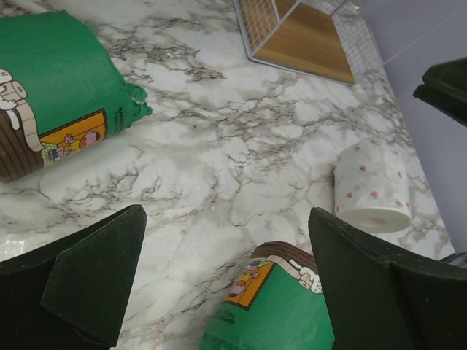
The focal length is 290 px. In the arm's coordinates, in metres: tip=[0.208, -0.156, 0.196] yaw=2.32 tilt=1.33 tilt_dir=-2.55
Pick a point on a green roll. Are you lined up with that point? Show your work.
Green roll: at (67, 98)
Going straight down, the gripper lands at: (135, 258)
Gap right in the image ≈ -0.089 m
Gap up in the image ≈ 0.100 m
Image right, in the arm's axes = (cos(yaw), sin(yaw)) = (cos(2.32), sin(2.32)) = (-0.681, 0.732)
Image up, in the arm's axes = (-sin(yaw), cos(yaw)) = (-0.732, -0.681)
Move = gap right * image right + gap up * image up = -0.089 * (-0.681, 0.732) + 0.100 * (-0.732, -0.681) = (-0.013, -0.133) m
New position = tip + move = (0.208, -0.156) + (-0.013, -0.133) = (0.195, -0.289) m
Length of the move = sqrt((-0.013)^2 + (-0.133)^2) = 0.134 m
Lined up (within 0.02 m)? 0.134 >= 0.02, so no
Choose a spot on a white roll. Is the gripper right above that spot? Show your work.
White roll: at (370, 174)
Going straight down, the gripper lands at: (135, 258)
Gap right in the image ≈ 0.307 m
Gap up in the image ≈ 0.134 m
Image right, in the arm's axes = (cos(yaw), sin(yaw)) = (cos(2.32), sin(2.32)) = (-0.681, 0.732)
Image up, in the arm's axes = (-sin(yaw), cos(yaw)) = (-0.732, -0.681)
Move = gap right * image right + gap up * image up = 0.307 * (-0.681, 0.732) + 0.134 * (-0.732, -0.681) = (-0.307, 0.133) m
New position = tip + move = (0.208, -0.156) + (-0.307, 0.133) = (-0.099, -0.023) m
Length of the move = sqrt((-0.307)^2 + 0.133^2) = 0.335 m
Lined up (within 0.02 m)? 0.335 >= 0.02, so no
